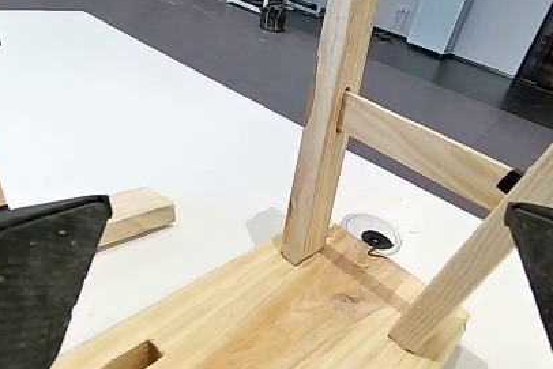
Locate the oval mortise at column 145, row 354 first; is the wooden bar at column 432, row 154 on its left or right side in the image?
Right
Is the wooden bar too wide to fit in the gripper, which opens to 40 mm? Answer yes or no.
No
With respect to the oval mortise, does the wooden bar appear down or up in the frame?
Up
